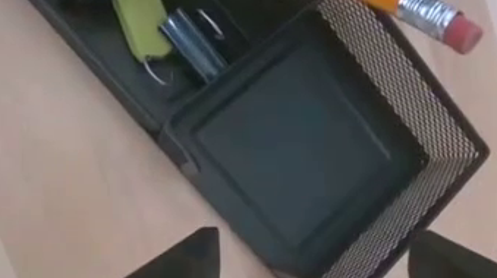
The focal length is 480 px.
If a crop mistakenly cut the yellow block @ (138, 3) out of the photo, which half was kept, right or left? right
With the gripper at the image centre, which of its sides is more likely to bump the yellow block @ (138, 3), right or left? left
